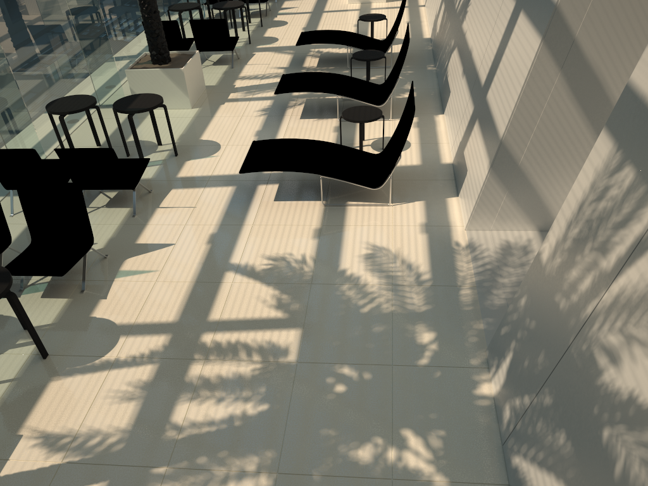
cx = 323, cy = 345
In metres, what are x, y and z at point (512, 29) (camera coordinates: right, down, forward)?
(1.98, -3.31, 5.78)

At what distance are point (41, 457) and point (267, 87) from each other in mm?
8166

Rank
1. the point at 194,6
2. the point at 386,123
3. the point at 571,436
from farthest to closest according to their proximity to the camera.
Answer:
1. the point at 194,6
2. the point at 386,123
3. the point at 571,436

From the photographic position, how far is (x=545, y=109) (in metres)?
5.24

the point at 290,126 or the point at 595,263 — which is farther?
the point at 290,126

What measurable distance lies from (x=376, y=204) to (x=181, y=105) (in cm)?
474

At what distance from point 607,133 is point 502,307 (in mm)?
2057

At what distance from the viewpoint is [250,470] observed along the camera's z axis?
13.1 feet

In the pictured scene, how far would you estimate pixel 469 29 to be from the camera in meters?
8.00

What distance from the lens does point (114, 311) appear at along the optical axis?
17.9 feet

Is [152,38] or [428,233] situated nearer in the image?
[428,233]

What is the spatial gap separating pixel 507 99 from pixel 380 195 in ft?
6.18

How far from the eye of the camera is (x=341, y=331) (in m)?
5.06

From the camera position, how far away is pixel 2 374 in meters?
4.87

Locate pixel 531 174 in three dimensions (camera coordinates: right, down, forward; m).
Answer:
(2.14, -1.76, 5.69)

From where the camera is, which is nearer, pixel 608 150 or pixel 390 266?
pixel 608 150

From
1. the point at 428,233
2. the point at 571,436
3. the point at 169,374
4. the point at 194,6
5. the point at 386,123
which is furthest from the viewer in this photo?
the point at 194,6

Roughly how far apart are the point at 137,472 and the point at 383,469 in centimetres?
180

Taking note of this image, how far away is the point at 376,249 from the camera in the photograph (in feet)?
19.8

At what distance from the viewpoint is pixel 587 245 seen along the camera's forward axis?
3341 millimetres

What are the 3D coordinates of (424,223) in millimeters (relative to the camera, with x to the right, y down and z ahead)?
(1155, -1405, 6354)

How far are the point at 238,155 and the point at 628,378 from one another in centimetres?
661

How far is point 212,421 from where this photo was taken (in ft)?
14.3
